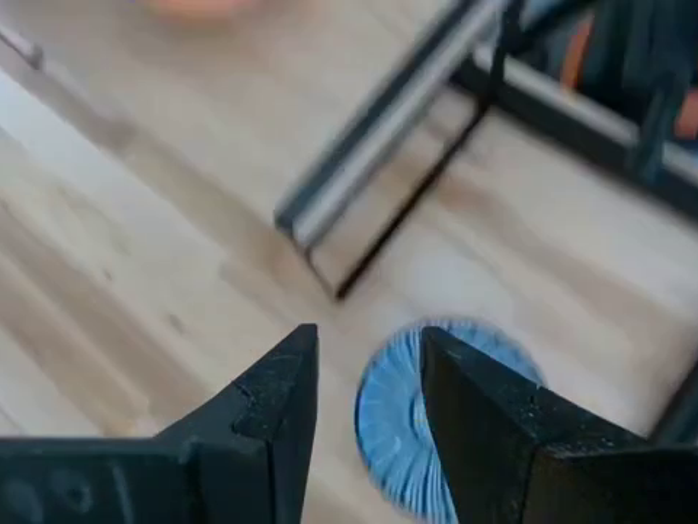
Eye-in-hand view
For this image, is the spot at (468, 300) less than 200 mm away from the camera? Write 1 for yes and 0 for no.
0
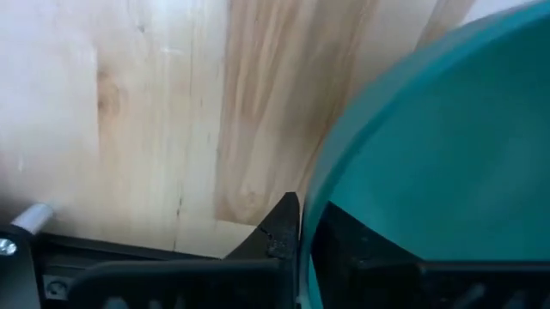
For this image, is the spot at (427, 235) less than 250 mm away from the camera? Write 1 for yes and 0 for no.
1
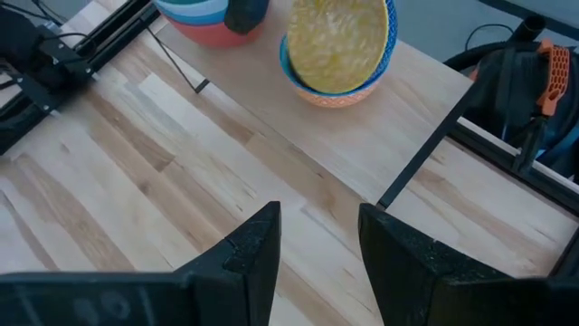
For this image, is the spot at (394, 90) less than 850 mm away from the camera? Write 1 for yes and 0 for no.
1
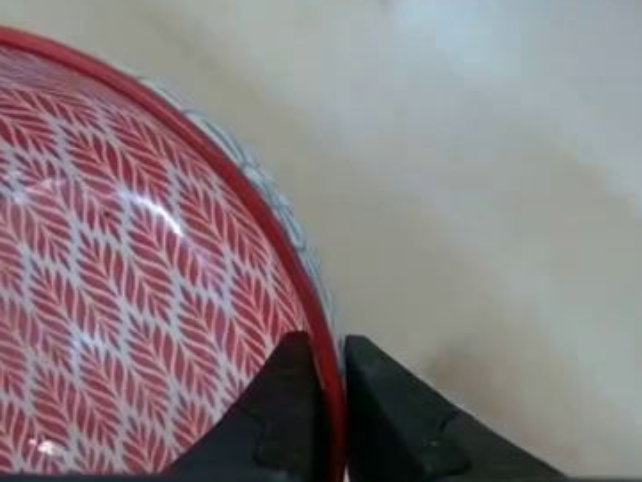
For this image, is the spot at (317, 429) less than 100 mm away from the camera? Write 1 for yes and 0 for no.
1
